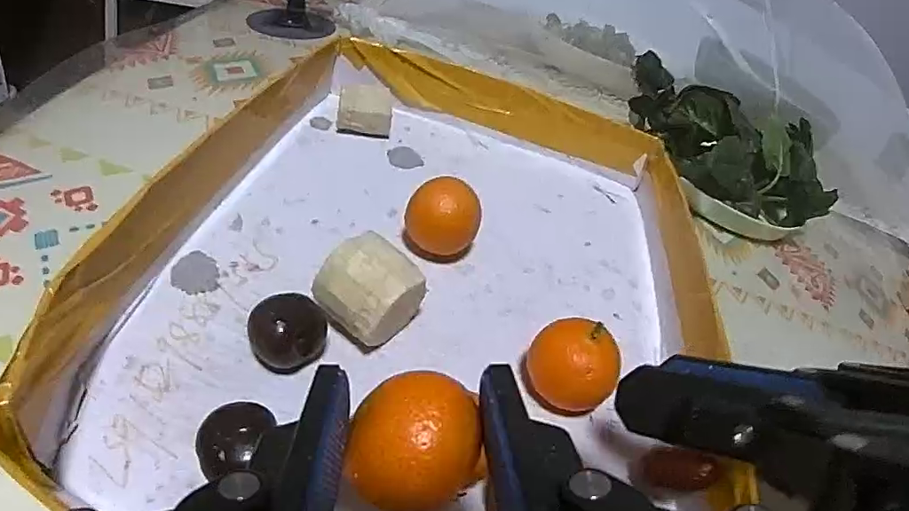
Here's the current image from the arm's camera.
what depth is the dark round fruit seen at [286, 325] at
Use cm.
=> 17.8
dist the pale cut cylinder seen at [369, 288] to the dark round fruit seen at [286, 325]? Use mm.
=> 32
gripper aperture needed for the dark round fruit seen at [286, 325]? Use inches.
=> 1.1
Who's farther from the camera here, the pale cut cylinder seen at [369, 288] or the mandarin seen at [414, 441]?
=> pale cut cylinder
